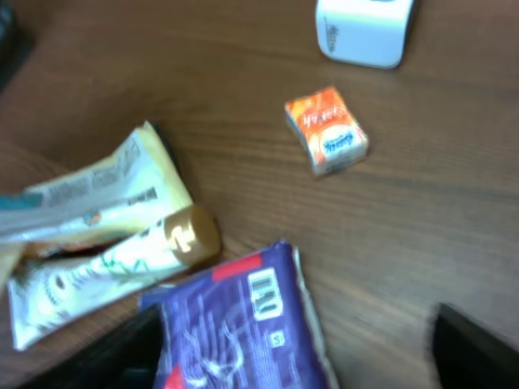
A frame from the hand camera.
Someone sharing the camera's viewpoint is told to glance toward the white scanner. With 12 o'clock straight ahead, should they glance nearer 9 o'clock or 3 o'clock?
a: 9 o'clock b: 3 o'clock
=> b
Suppose the frame gets spun around a half turn. Would the white scanner then be to the left or right of the barcode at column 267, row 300?
a: right b: left
=> b
With y measured upward from the image's bottom edge, which of the white scanner or the orange Kleenex tissue pack comes first when sorting by y descending?
a: the white scanner b: the orange Kleenex tissue pack
=> a
Sweeping your gaze down the frame from its upper edge, which would you notice first, the white scanner or the orange Kleenex tissue pack?
a: the orange Kleenex tissue pack b: the white scanner
=> b
